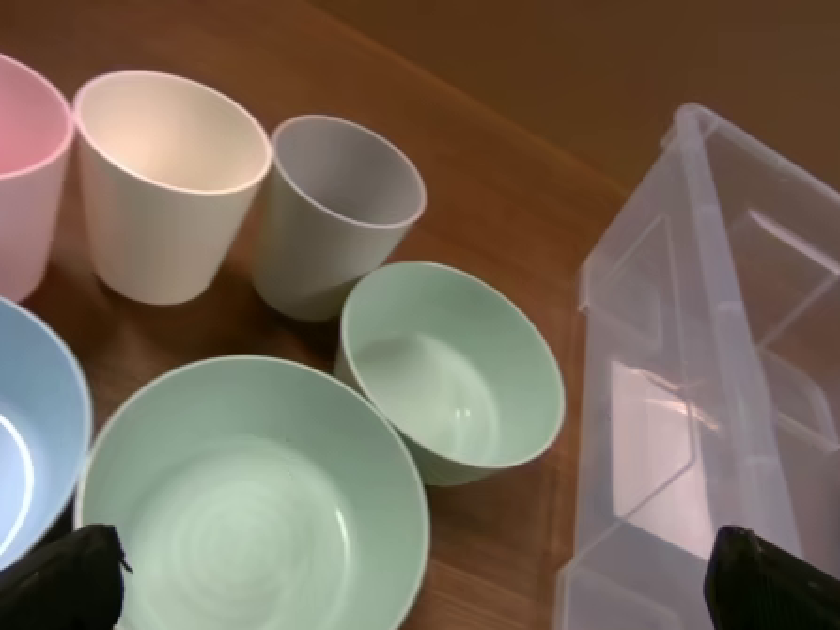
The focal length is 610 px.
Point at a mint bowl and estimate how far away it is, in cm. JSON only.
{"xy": [252, 518], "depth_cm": 24.9}
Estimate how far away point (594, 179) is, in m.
0.60
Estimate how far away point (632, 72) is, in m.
0.56
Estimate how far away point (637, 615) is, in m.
0.23
